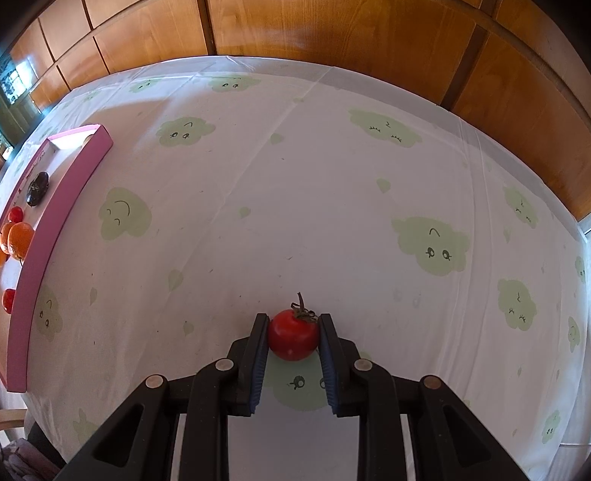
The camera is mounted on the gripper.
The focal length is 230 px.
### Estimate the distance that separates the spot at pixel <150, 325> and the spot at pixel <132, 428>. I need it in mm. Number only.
85

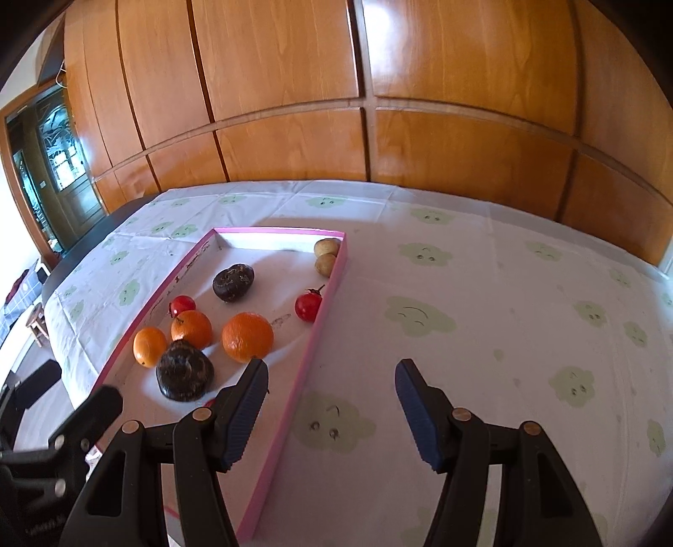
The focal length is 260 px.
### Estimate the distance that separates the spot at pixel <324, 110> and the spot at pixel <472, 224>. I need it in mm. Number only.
327

